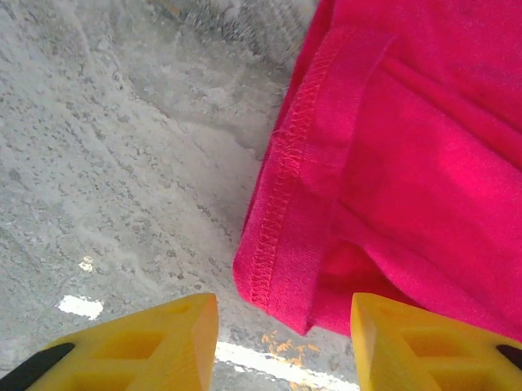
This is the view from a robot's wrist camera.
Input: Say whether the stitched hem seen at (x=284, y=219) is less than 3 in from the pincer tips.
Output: yes
